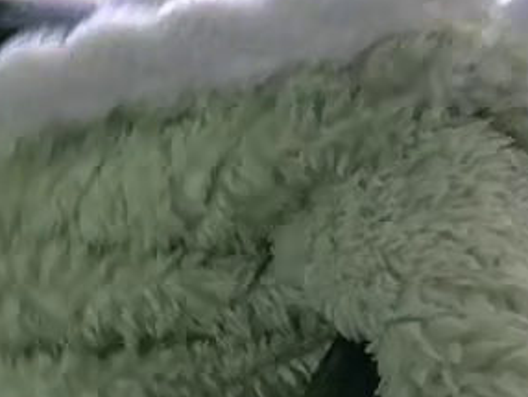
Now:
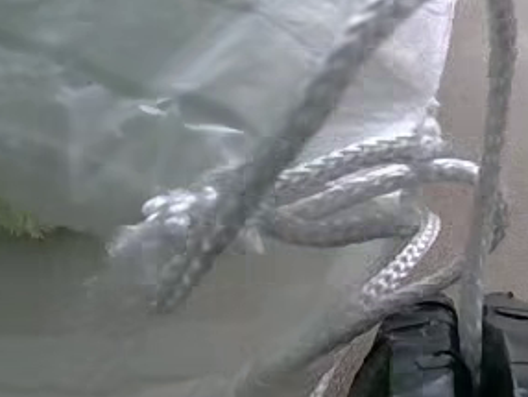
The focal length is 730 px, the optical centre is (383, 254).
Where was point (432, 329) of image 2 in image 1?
on the gripper
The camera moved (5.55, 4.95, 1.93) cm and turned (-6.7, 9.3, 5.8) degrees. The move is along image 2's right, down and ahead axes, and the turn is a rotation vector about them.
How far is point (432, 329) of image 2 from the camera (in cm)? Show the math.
Match in image 1: it moves with the camera, so can't triangulate
Depth by eye ≈ 7.8 cm
